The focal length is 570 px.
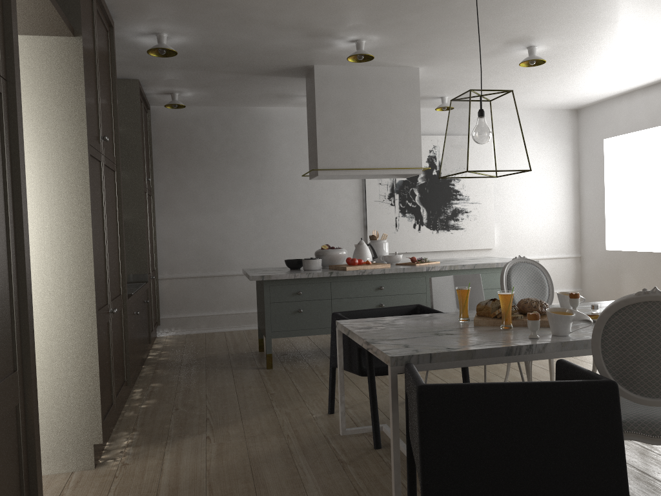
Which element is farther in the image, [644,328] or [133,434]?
[133,434]

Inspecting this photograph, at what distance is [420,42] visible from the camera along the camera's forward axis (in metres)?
4.15

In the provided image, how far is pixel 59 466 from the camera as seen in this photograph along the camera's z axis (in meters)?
2.56

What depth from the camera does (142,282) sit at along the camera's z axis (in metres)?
4.87

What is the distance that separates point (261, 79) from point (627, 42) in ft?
9.64

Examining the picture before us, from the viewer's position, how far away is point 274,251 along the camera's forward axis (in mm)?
6190

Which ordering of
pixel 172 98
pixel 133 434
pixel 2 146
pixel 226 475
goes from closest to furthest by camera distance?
pixel 2 146, pixel 226 475, pixel 133 434, pixel 172 98

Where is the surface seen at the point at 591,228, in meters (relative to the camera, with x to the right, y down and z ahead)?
(3.09, -0.23, 6.77)

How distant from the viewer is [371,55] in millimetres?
4031

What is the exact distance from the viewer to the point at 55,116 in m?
2.52

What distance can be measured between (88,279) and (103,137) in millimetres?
867

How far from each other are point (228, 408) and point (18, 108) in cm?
227

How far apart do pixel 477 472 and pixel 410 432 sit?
0.34 meters

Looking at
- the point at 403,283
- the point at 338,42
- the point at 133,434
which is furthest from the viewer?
the point at 403,283

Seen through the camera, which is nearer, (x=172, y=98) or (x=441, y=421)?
(x=441, y=421)

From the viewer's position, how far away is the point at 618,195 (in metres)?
6.56

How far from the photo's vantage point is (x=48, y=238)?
2523 mm

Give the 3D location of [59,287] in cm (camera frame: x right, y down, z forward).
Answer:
(-120, 17, 254)

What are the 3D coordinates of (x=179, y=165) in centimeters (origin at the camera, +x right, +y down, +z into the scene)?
(-157, -86, 595)

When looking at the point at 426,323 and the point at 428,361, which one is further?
the point at 426,323

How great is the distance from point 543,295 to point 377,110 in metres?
2.07

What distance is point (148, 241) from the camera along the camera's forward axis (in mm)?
5361

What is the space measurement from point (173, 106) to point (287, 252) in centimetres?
190
